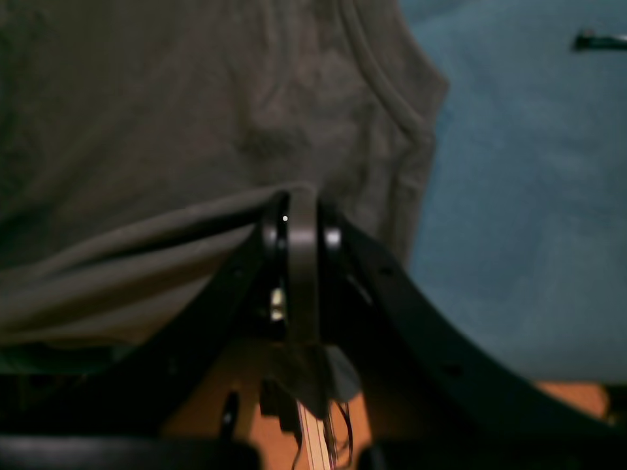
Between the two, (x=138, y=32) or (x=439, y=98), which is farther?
(x=138, y=32)

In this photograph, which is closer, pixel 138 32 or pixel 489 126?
pixel 489 126

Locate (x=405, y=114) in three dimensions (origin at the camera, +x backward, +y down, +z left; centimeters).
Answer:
(-16.1, -5.4, -4.1)

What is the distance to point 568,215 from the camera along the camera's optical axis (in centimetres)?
14.4

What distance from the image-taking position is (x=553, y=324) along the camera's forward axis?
0.474 feet

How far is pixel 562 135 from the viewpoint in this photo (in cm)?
14.5

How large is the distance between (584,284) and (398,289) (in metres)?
0.112

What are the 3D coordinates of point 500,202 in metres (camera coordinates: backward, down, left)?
(-0.153, -0.014, -0.080)

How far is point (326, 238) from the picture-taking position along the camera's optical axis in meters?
0.092

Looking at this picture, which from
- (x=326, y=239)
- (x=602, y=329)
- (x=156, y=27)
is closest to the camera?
(x=326, y=239)

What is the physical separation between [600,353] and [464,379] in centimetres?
12.6

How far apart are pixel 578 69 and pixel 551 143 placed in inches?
1.21

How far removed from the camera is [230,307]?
69 mm

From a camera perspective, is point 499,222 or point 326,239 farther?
point 499,222

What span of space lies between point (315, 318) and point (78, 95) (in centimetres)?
24.5

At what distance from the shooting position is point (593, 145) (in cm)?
14.1

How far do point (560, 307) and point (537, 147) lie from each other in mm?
66

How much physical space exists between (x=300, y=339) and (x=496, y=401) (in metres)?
0.054

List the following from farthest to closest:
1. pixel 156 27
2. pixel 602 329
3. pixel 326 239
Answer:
pixel 156 27
pixel 602 329
pixel 326 239

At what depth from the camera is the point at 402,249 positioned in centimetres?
16.3

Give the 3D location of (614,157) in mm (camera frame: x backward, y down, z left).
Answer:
(-138, -30, -117)

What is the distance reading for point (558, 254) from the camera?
0.145 m

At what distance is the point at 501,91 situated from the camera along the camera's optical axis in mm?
154
